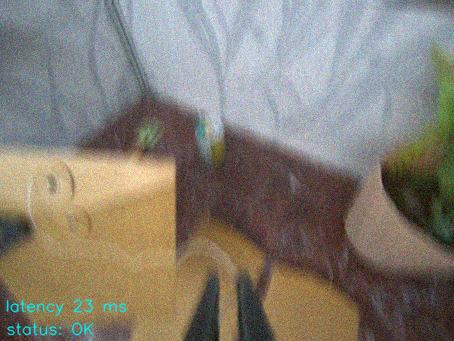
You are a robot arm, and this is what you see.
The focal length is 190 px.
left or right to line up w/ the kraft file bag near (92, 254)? Left.
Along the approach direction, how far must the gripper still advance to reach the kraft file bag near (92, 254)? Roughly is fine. ~3 inches.
